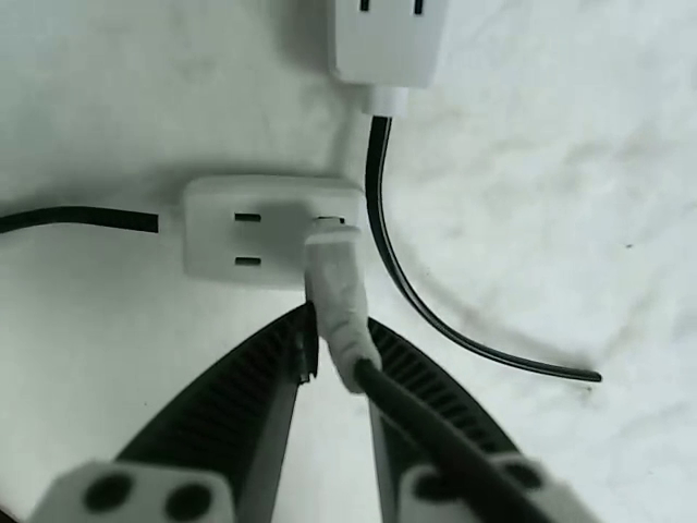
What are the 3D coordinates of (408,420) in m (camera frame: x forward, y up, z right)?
(0.084, -0.028, 0.011)

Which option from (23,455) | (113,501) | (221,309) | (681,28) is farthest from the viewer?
(23,455)

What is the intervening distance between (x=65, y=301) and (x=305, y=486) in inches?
4.06

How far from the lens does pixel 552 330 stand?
0.153 meters

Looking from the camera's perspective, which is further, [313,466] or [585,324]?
[313,466]

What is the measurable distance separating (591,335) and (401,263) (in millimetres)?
64

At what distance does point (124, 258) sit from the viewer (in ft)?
0.467

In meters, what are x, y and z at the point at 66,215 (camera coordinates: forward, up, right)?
(0.137, 0.011, -0.076)

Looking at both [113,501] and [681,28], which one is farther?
[681,28]

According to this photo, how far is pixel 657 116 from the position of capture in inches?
5.00

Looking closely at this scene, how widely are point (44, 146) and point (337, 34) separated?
0.083 metres

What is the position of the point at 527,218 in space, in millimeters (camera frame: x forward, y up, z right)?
(139, 10, 52)

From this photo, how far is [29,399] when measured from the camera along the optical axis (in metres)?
0.162

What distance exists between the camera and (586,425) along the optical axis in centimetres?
16.7

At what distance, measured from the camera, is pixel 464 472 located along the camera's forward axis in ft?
0.234

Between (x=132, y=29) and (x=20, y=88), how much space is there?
0.033m

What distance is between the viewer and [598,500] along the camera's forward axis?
0.181 metres

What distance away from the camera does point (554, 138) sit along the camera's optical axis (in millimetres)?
130

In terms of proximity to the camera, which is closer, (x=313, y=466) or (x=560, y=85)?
(x=560, y=85)

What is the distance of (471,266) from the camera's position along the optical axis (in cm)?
14.5

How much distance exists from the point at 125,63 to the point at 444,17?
7.8 centimetres

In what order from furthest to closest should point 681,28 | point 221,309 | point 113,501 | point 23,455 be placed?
point 23,455 > point 221,309 > point 681,28 > point 113,501

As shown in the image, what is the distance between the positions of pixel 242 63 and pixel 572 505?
114mm
